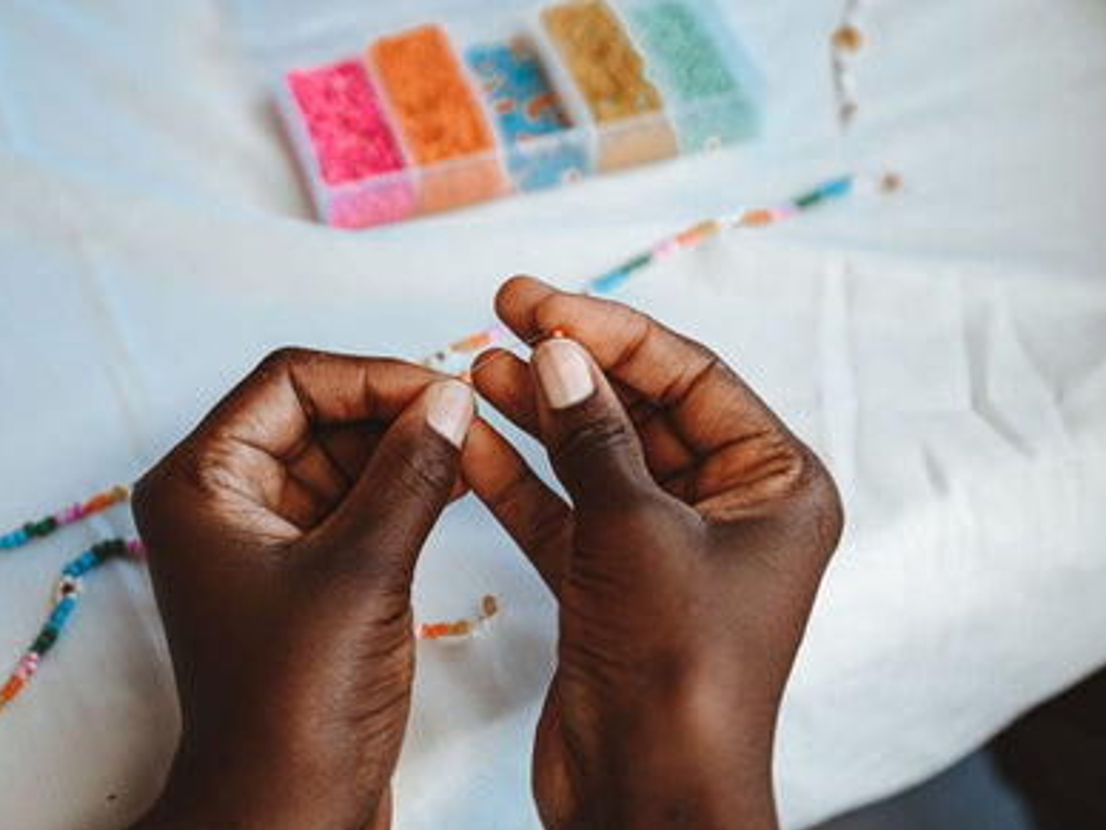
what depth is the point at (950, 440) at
Around 46.6 centimeters.
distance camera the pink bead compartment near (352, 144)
About 53.0 centimeters.
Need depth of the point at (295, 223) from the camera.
Approximately 51.5 centimeters.
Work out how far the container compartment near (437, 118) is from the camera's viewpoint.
Roughly 53.7 centimeters.
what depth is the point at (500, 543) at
44.9 centimeters, roughly.
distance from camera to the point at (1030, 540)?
I'd estimate 46.7 centimeters.
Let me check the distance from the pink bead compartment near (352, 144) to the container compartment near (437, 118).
3.0 centimeters
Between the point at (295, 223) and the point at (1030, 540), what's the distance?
The distance is about 24.3 centimeters.
